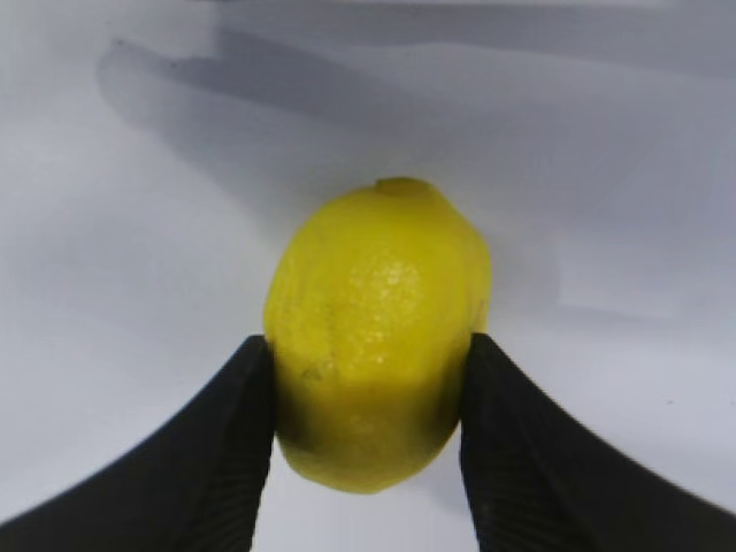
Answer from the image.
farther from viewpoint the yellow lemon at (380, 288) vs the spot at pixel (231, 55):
the spot at pixel (231, 55)
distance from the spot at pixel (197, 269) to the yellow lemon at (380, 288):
6.1 cm
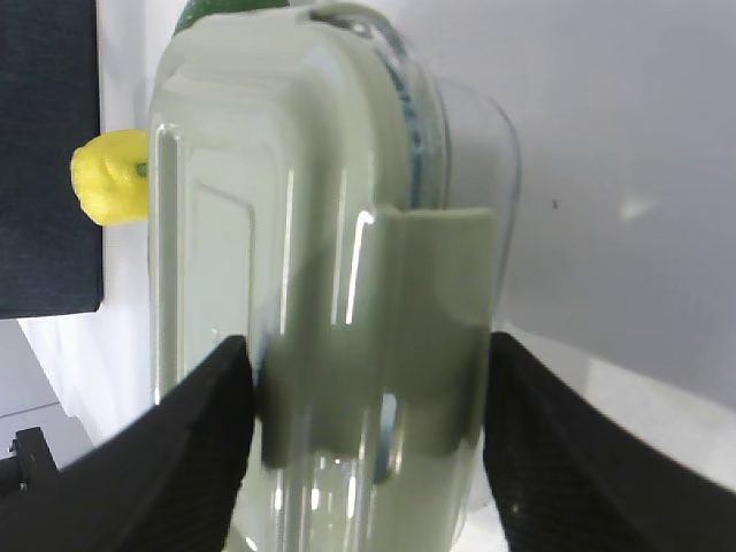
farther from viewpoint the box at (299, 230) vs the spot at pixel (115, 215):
the spot at pixel (115, 215)
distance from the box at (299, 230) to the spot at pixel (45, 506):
5.3 cm
